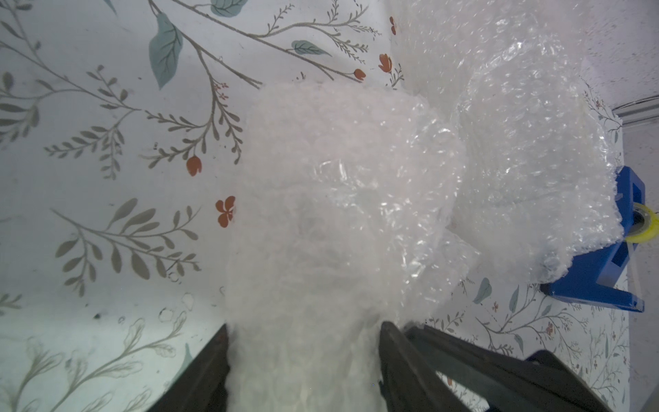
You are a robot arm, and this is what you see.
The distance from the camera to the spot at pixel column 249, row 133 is 14.3 centimetres.
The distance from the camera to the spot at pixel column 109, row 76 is 11.8 centimetres.
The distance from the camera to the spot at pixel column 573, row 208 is 14.3 centimetres.
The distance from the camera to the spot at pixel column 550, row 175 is 14.3 centimetres.
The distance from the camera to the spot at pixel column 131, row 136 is 12.0 centimetres.
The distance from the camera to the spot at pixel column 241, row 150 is 14.1 centimetres.
